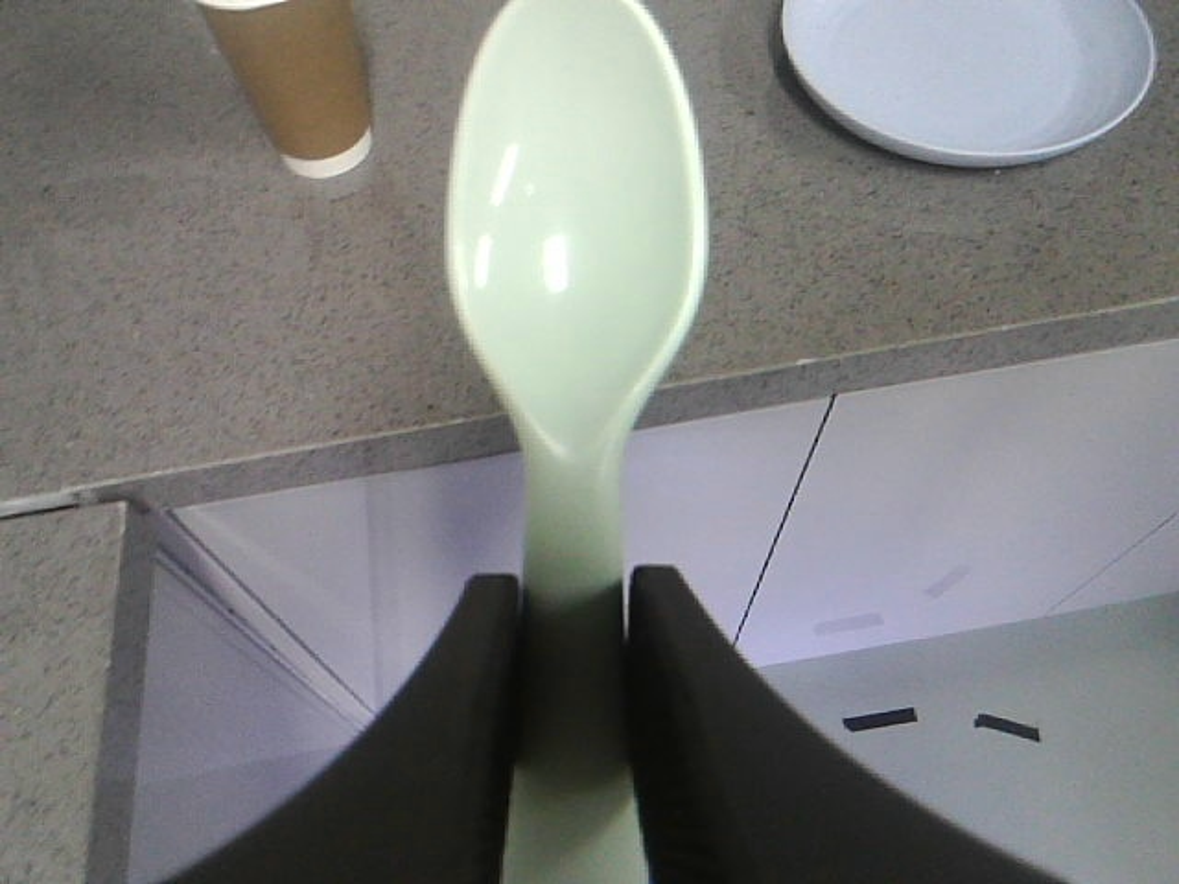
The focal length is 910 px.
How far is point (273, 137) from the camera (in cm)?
54.2
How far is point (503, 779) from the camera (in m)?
0.091
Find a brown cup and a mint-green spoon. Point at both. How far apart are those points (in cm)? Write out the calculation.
Brown cup: at (291, 50), depth ≈ 47.6 cm
Mint-green spoon: at (575, 203), depth ≈ 14.0 cm
Difference across the image ≈ 21.1 cm
Depth difference = 47.6 - 14.0 = 33.6 cm
Straight-line distance = √(difference across the image² + depth difference²) = √(21.1² + 33.6²) = 39.7 cm
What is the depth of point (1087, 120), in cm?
55.9
